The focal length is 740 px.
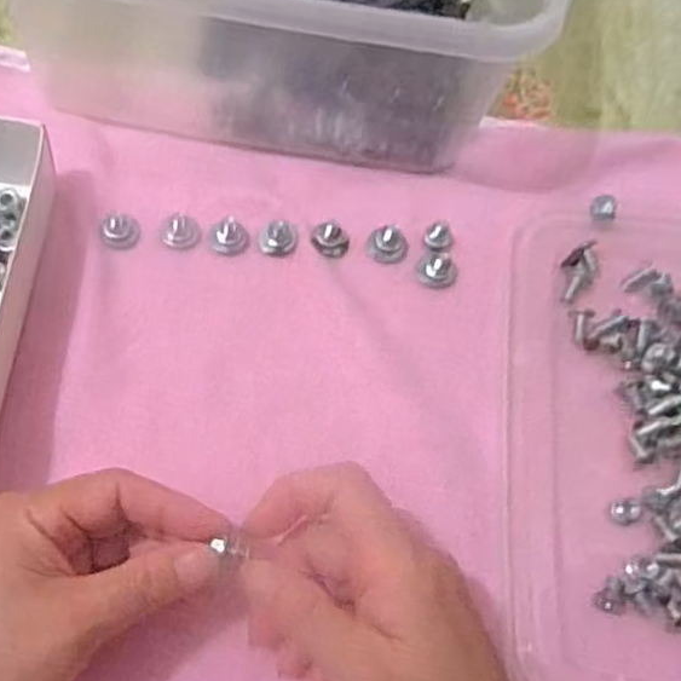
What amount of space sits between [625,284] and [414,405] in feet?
0.374

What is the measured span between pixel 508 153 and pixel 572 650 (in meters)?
0.235

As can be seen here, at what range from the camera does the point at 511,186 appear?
0.395 meters

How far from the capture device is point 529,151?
0.404m

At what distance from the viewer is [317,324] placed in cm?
34.2

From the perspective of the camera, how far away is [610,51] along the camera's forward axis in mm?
458

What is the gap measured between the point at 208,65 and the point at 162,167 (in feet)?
0.212

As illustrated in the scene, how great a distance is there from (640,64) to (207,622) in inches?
14.56

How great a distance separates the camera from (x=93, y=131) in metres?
0.371

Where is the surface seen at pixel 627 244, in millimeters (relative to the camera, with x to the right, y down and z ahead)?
(125, -38, 385)

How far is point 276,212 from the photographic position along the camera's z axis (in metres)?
0.365

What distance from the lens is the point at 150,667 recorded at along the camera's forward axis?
26.0 centimetres

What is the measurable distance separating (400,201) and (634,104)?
0.142 meters

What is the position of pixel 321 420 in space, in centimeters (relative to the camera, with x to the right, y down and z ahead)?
(-1.1, 3.6, 32.3)

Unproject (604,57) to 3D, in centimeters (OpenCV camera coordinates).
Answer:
(13.0, -14.2, 45.6)

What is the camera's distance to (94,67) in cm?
39.2

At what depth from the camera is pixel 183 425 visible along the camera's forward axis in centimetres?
31.0
